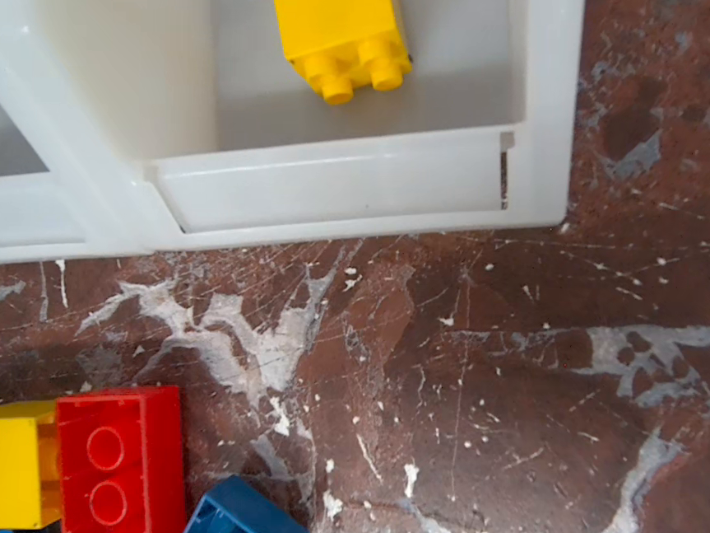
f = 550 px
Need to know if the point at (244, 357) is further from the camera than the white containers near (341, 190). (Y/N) Y
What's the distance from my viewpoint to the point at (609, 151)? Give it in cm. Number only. 16.5
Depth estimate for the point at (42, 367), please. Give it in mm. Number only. 219
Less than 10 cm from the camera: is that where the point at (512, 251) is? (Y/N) N
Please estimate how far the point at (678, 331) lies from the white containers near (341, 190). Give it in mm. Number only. 107
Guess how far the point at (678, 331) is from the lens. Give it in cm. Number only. 15.8
